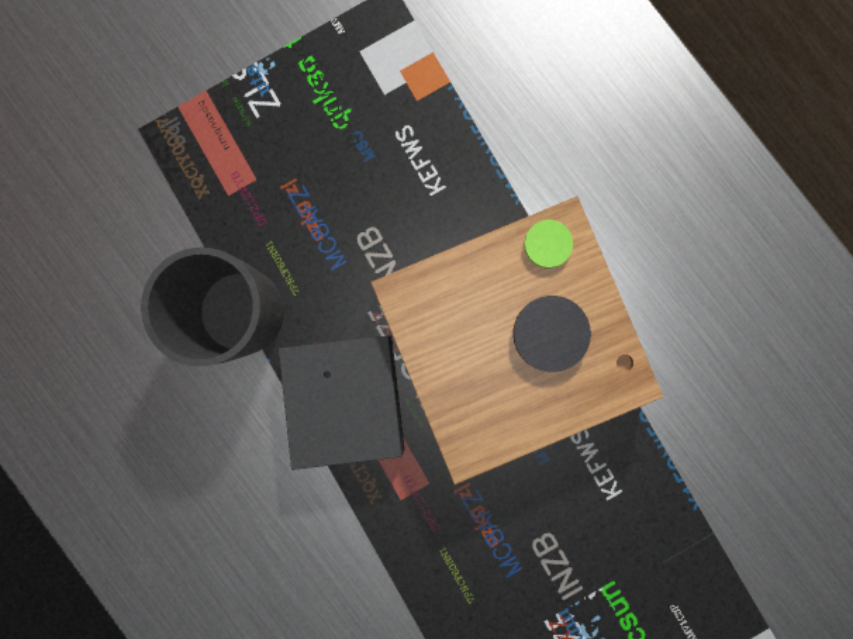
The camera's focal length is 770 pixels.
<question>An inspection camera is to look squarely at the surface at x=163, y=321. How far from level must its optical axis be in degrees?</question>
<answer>2</answer>
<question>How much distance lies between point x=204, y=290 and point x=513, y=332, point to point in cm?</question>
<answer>21</answer>
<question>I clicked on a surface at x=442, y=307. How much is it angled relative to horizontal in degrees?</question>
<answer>0</answer>
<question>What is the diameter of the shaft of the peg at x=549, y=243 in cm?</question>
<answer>3</answer>
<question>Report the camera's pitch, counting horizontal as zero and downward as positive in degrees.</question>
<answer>88</answer>
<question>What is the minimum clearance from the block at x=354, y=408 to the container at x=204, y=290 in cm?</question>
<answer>1</answer>
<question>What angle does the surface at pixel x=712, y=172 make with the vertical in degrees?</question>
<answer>90</answer>
